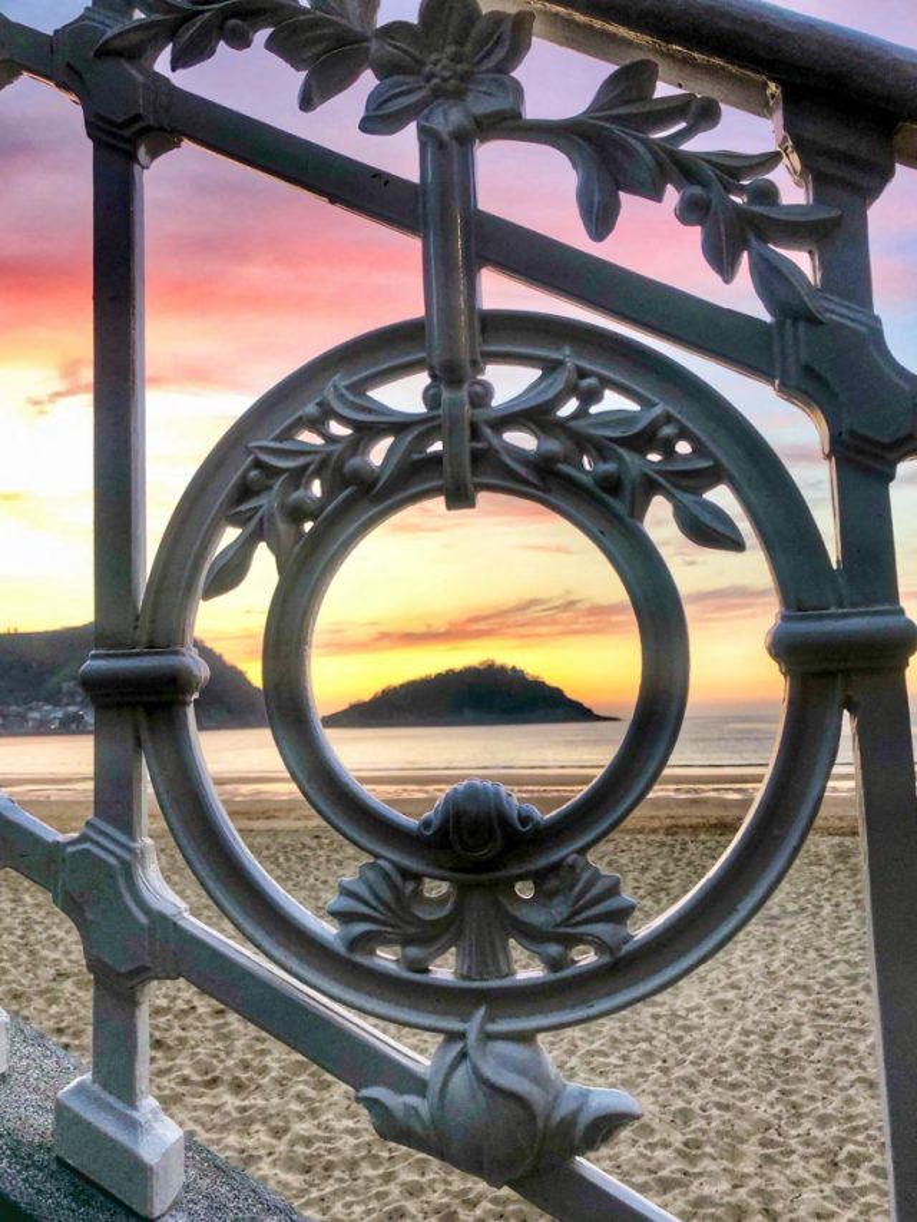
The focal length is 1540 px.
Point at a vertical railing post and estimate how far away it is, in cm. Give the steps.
Location: (116, 1080)
Endpoints: (116, 143), (125, 1201)
Span in pixels = sqrt((125 - 116)^2 + (1201 - 143)^2) = 1058 px
Actual span: about 73.1 cm
Depth = focal length * actual span / span in pixels = 1540 * 73.1 / 1058 = 106.4 cm
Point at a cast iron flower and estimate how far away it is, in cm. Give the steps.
Location: (497, 1108)
Endpoints: (357, 1099), (638, 1116)
Span in pixels = sqrt((638 - 357)^2 + (1116 - 1099)^2) = 282 px
Actual span: about 17.8 cm
Depth = focal length * actual span / span in pixels = 1540 * 17.8 / 282 = 97.2 cm
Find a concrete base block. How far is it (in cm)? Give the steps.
Location: (121, 1146)
Endpoints: (59, 1095), (178, 1192)
Span in pixels = sqrt((178 - 59)^2 + (1192 - 1095)^2) = 154 px
Actual span: about 10.3 cm
Depth = focal length * actual span / span in pixels = 1540 * 10.3 / 154 = 103.0 cm
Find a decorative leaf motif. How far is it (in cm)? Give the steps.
Location: (483, 907)
Endpoints: (337, 896), (632, 901)
Span in pixels = sqrt((632 - 337)^2 + (901 - 896)^2) = 295 px
Actual span: about 19.1 cm
Depth = focal length * actual span / span in pixels = 1540 * 19.1 / 295 = 99.7 cm
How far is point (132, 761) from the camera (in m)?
1.064
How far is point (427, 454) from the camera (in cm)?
102.3
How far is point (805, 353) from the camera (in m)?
0.996
